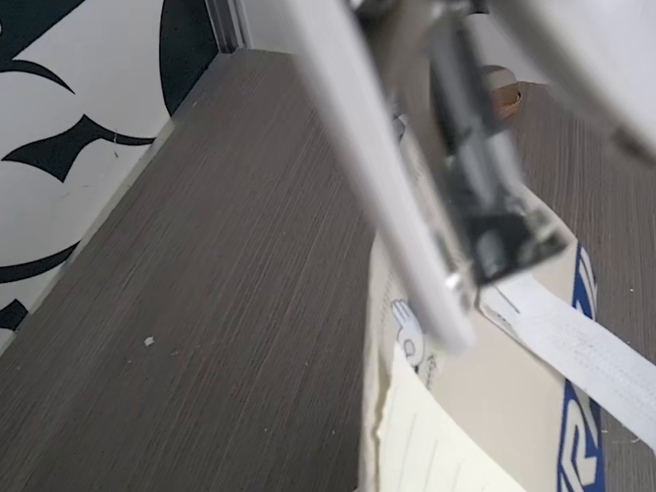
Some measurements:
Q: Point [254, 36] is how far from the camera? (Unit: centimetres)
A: 71.5 cm.
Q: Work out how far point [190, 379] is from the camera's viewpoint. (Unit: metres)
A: 0.394 m.
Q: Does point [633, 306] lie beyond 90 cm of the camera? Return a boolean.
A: False
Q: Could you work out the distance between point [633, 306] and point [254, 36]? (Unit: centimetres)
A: 54.4 cm.
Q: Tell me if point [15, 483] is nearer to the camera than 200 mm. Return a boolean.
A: False
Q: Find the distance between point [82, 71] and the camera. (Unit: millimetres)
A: 512 mm.
